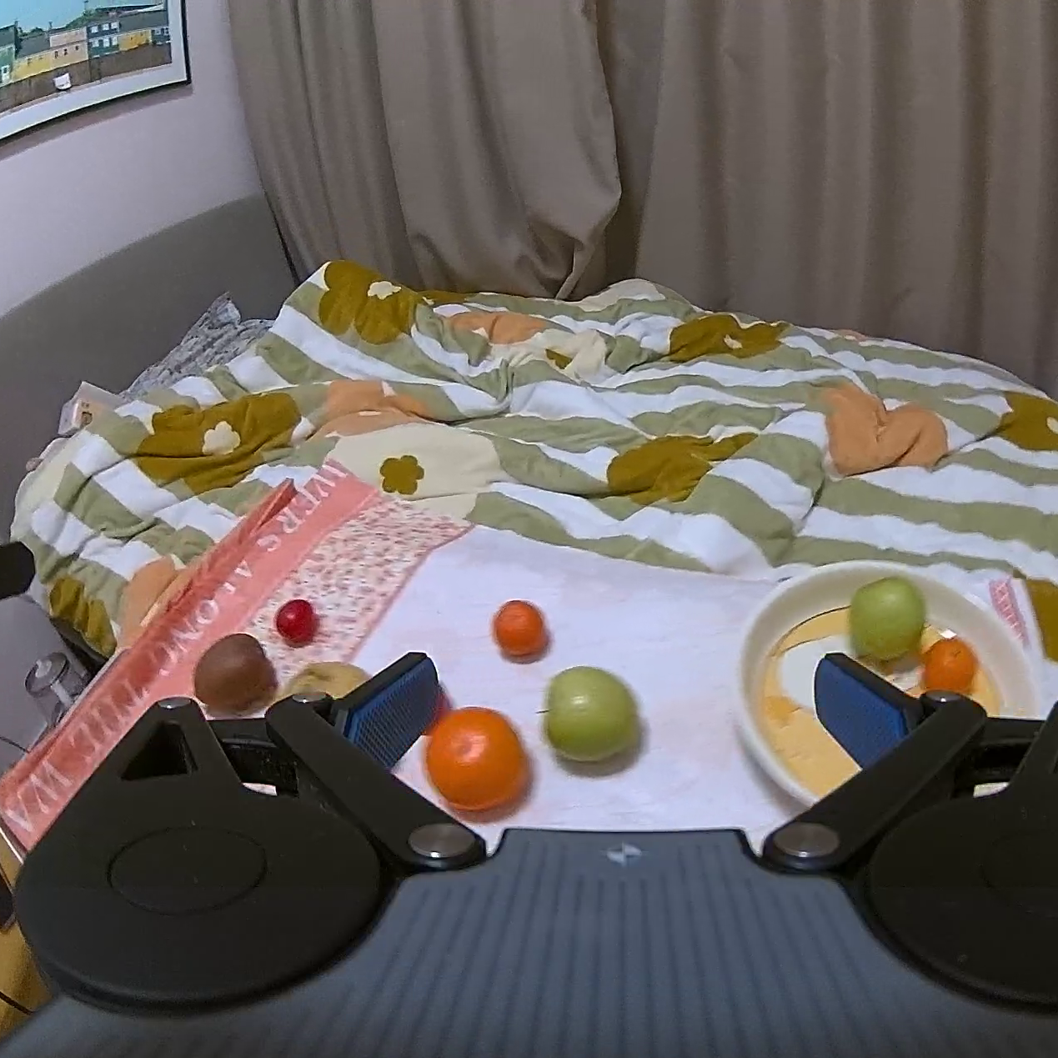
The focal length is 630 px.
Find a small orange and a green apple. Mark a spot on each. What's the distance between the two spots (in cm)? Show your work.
Small orange: at (476, 758), depth ≈ 30.4 cm
Green apple: at (592, 720), depth ≈ 32.0 cm
Offset in the image plane ≈ 6.3 cm
Depth offset = 32.0 − 30.4 = 1.6 cm
Straight-line distance = √(offset in the image plane² + depth offset²) = √(6.3² + 1.6²) = 6.5 cm
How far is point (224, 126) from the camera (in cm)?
123.1
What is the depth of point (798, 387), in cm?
104.2
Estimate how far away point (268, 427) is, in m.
0.99
